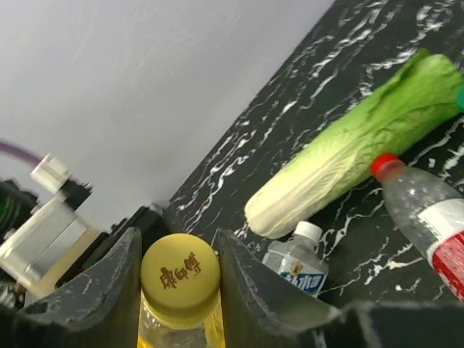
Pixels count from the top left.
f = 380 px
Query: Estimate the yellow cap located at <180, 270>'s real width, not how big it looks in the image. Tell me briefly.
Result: For the yellow cap located at <180, 270>, the width is 26mm.
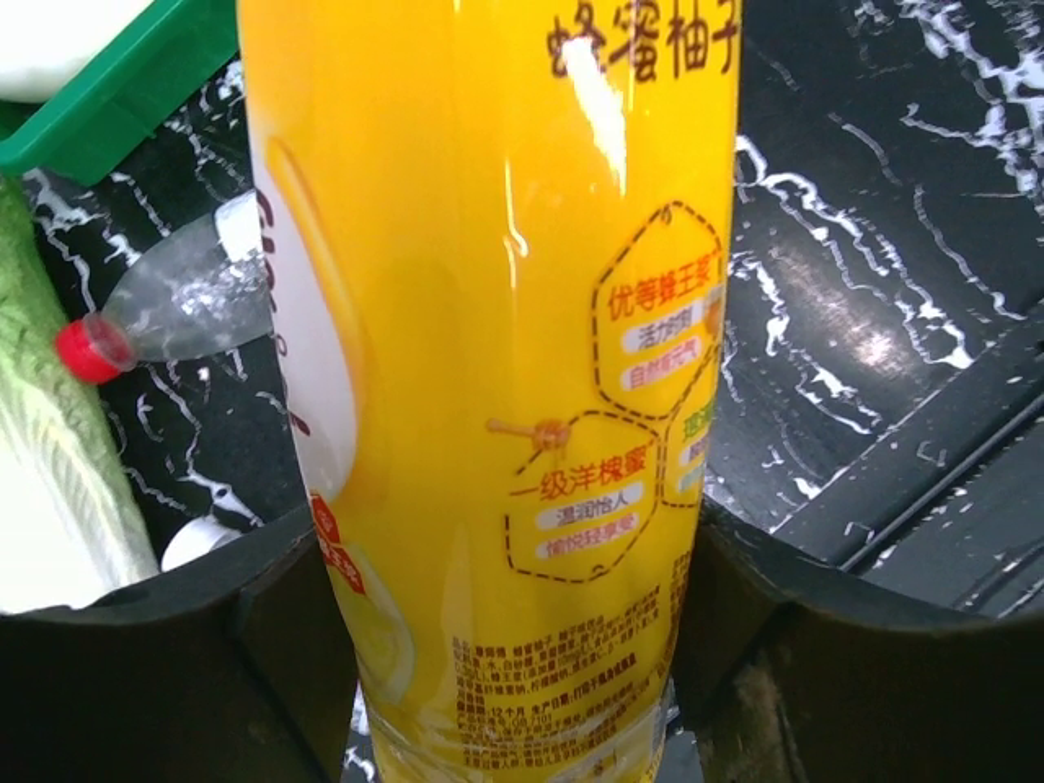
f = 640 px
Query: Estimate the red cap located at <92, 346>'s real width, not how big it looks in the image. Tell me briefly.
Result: For the red cap located at <92, 346>, the width is 32mm.
